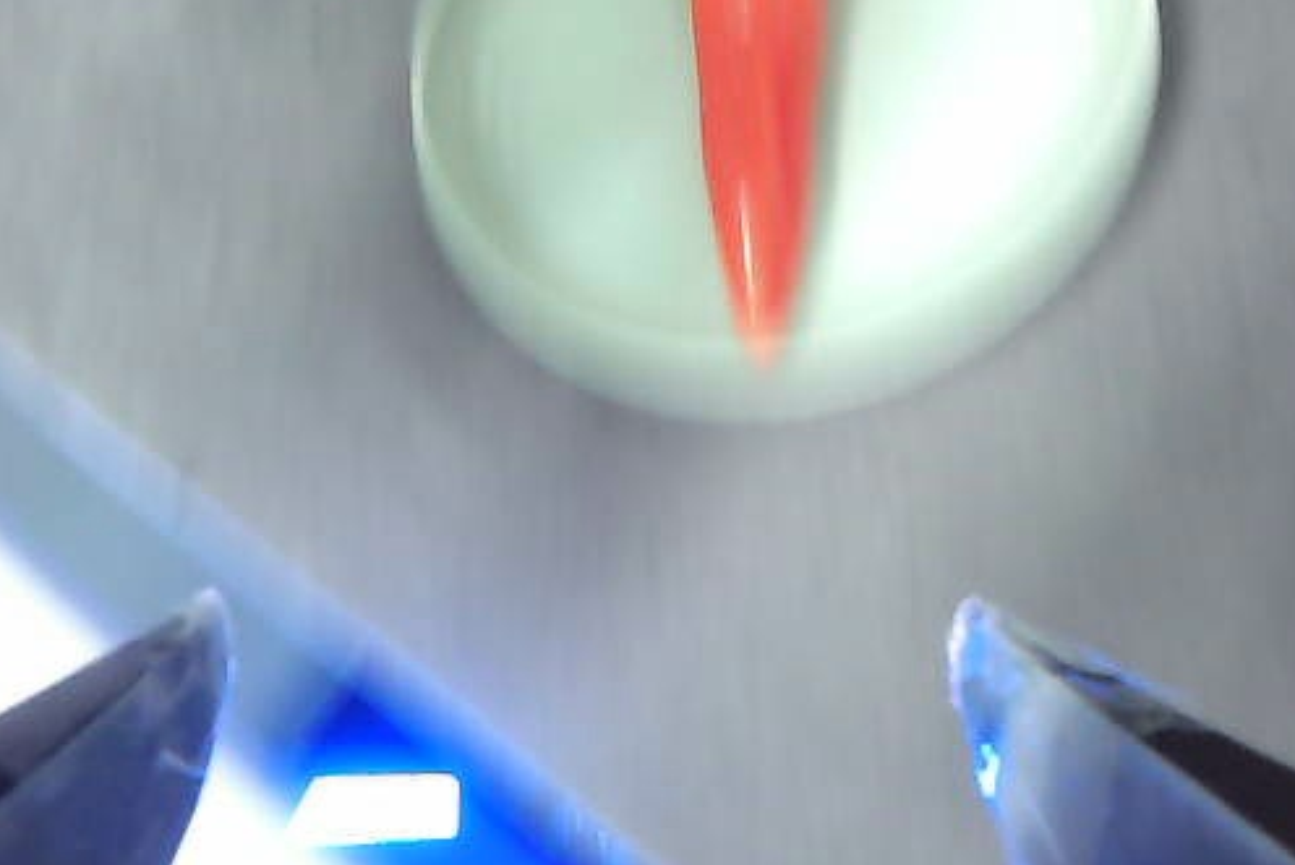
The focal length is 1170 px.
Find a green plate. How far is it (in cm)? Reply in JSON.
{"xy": [990, 90], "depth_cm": 31.7}
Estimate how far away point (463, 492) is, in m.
0.340
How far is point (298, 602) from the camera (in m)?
0.347
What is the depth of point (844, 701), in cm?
30.1
